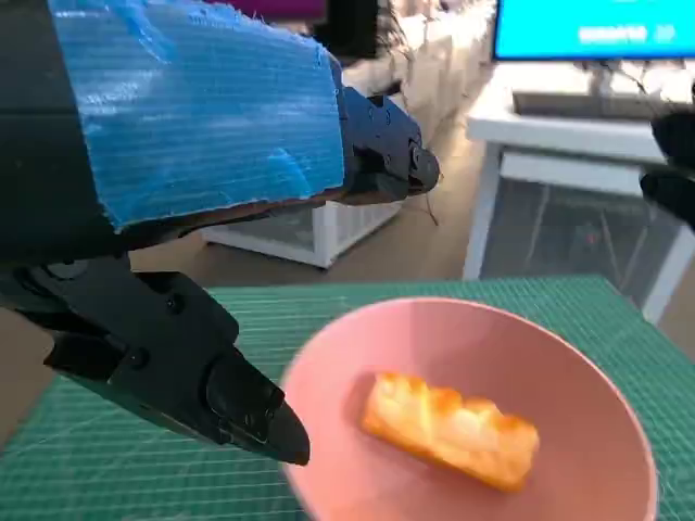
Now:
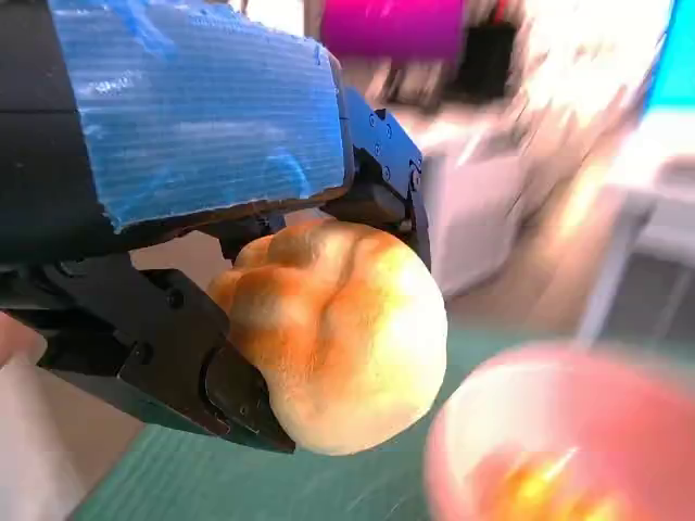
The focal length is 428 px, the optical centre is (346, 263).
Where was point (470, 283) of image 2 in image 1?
[369, 226]
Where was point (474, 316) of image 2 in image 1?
[375, 257]
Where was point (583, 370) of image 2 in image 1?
[429, 300]
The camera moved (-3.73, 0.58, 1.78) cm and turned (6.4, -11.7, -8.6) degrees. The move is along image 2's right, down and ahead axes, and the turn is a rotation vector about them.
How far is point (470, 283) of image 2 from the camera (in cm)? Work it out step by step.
Same point in image 1: (369, 226)
Lens distortion: small
Without the rotation = (369, 226) rotated by (-6.4, 11.7, 8.6) degrees = (460, 284)
Parallax in x = 460 - 470 = -10 px
Pixels from centre = 460 - 346 = 114 px
Depth = (focal length * move right - pixels from centre * move ahead) / parallax = (428 * (-3.73) - 114 * 1.78) / (-10) = (-1596.44 - 202.92) / (-10) = -1799.36 / (-10) = 179.9 cm
